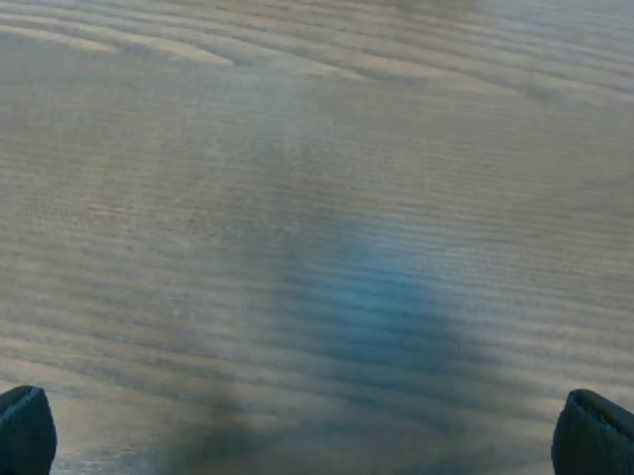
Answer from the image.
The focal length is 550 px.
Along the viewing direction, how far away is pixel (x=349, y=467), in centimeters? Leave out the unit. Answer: 18.7
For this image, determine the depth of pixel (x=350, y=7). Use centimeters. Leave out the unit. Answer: 32.7
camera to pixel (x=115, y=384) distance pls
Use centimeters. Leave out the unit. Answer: 19.3
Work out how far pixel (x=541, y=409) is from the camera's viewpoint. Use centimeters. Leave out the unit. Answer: 20.6
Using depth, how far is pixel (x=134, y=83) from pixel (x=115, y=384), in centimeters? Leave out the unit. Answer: 15.4
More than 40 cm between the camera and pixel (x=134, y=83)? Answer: No.
